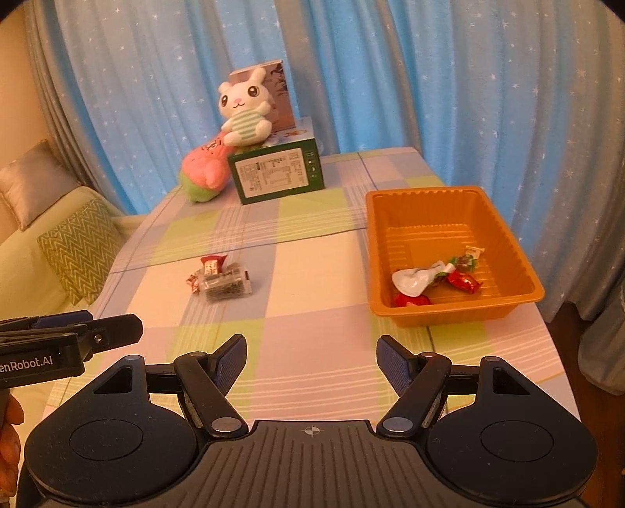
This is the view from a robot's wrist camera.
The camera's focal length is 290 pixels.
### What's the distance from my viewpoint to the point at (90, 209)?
1120 millimeters.

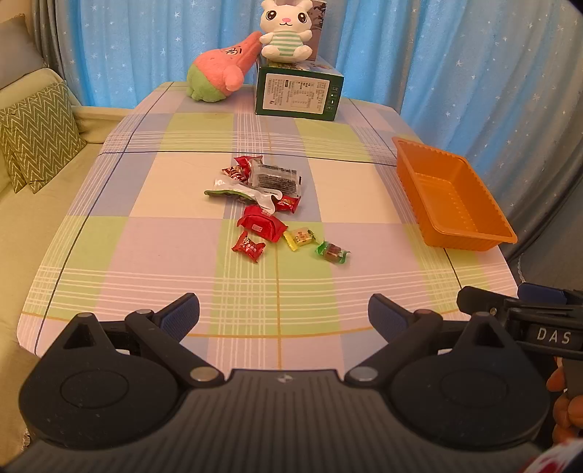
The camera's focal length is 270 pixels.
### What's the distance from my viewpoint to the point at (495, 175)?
959 millimeters.

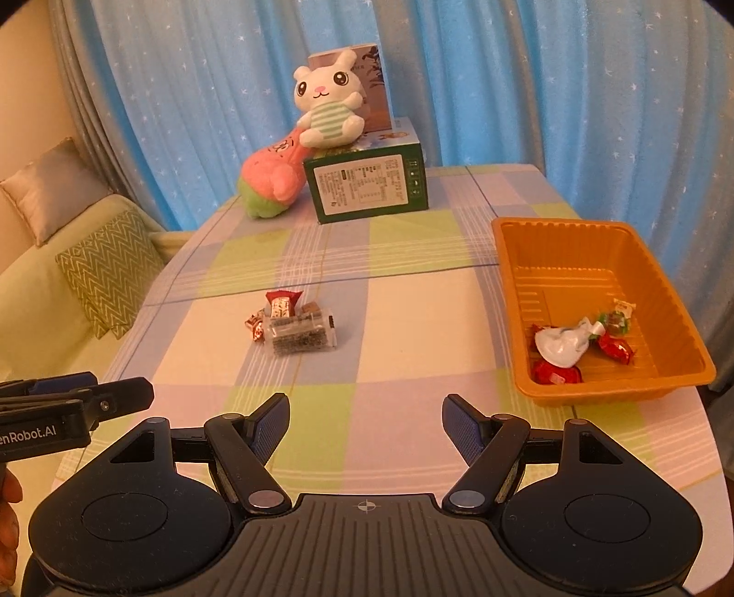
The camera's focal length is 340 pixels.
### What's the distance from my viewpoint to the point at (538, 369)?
295 millimeters.

